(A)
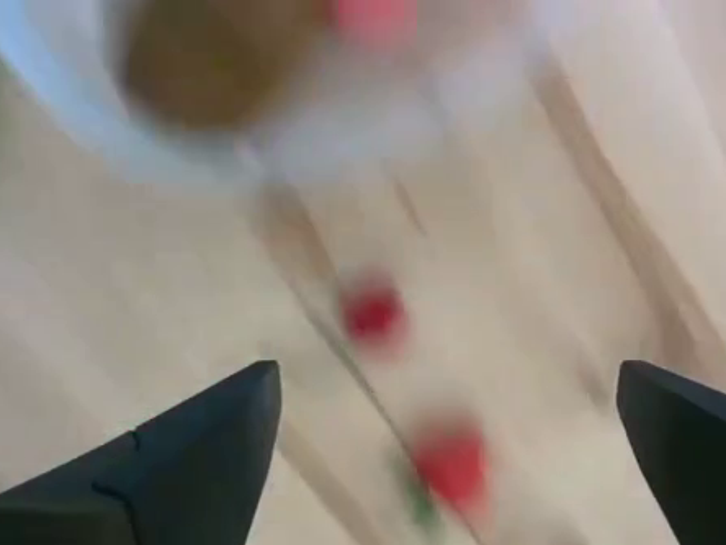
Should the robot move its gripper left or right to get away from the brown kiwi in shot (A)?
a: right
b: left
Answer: a: right
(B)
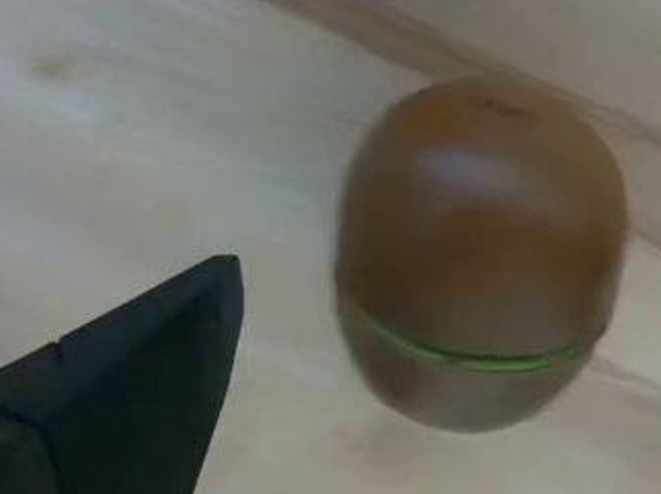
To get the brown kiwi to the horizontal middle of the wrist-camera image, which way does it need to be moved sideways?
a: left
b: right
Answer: a: left
